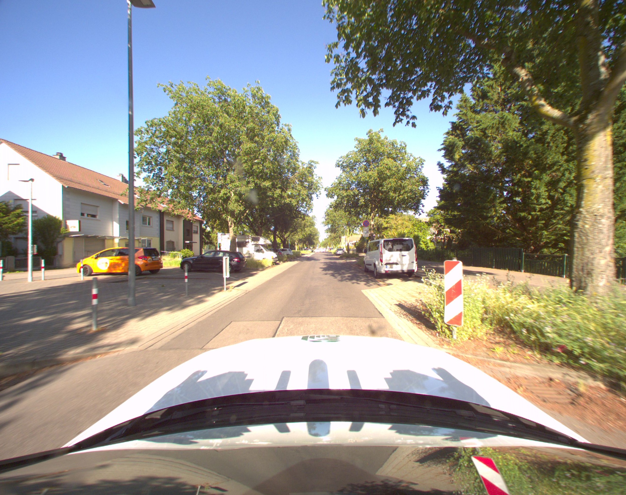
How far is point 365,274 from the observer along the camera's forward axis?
1435 cm

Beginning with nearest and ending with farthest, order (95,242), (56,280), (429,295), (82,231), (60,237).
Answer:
(429,295)
(56,280)
(60,237)
(82,231)
(95,242)

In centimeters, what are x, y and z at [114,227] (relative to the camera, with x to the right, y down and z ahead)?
(-2056, -182, 2368)

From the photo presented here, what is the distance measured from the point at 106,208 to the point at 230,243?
14.5 metres

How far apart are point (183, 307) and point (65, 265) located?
2100 centimetres

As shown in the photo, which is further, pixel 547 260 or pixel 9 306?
pixel 547 260

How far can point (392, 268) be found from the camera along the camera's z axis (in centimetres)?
1099

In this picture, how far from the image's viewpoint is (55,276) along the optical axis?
43.0 ft

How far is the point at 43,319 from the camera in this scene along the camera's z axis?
17.3ft

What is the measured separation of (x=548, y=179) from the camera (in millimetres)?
10300

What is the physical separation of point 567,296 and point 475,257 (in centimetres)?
1325

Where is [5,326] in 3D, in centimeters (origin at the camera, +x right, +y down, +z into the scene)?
(-636, 162, 477)

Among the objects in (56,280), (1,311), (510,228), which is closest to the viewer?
(1,311)

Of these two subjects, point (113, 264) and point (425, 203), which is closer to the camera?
point (113, 264)

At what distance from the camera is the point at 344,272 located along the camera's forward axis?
15284 mm

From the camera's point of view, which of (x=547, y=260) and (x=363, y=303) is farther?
(x=547, y=260)

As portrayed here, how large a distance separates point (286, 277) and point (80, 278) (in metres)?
10.7

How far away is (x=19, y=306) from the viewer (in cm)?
628

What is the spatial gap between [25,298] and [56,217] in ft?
55.6

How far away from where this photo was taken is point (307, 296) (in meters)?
7.46

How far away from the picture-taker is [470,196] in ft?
39.3

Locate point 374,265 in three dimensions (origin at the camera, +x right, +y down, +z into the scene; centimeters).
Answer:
(303, 99, 1236)

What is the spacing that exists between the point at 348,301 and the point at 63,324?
6.45 meters
